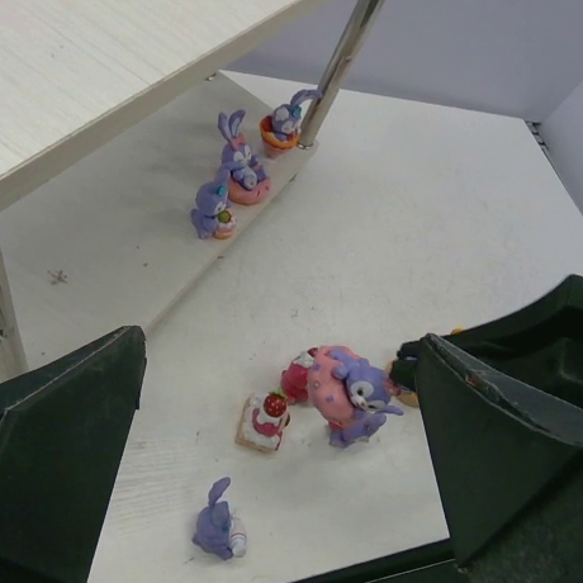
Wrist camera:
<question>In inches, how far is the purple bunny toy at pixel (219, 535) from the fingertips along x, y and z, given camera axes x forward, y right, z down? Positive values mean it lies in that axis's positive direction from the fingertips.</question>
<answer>(9.5, -2.1, 7.1)</answer>
